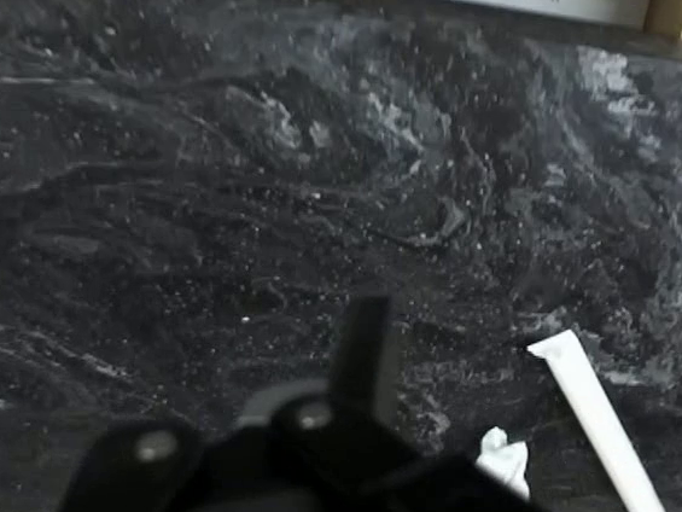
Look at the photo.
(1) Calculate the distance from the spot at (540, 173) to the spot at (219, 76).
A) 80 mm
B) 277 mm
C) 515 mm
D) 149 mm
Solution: D)
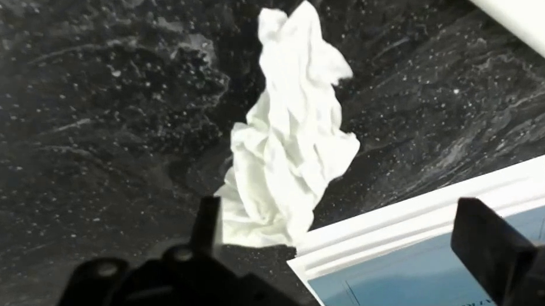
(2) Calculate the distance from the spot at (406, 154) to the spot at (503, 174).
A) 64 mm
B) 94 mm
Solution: A)
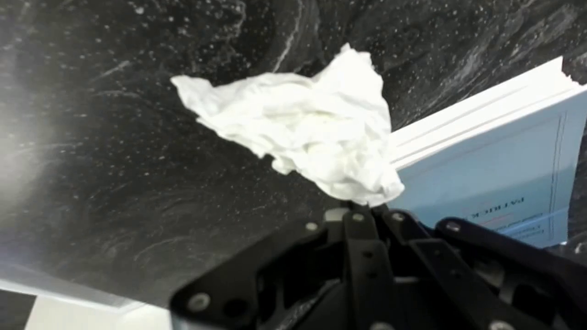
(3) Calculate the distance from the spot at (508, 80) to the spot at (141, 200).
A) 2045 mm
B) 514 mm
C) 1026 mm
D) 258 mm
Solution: D)
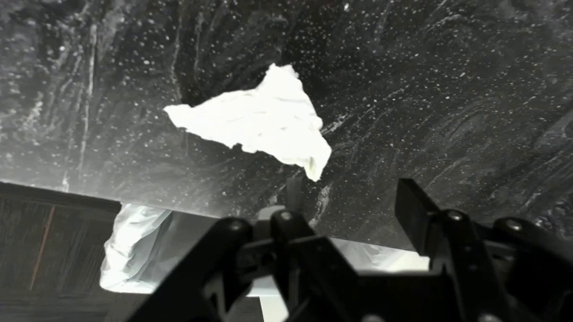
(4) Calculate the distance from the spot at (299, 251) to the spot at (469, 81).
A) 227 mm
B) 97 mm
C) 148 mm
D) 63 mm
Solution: A)
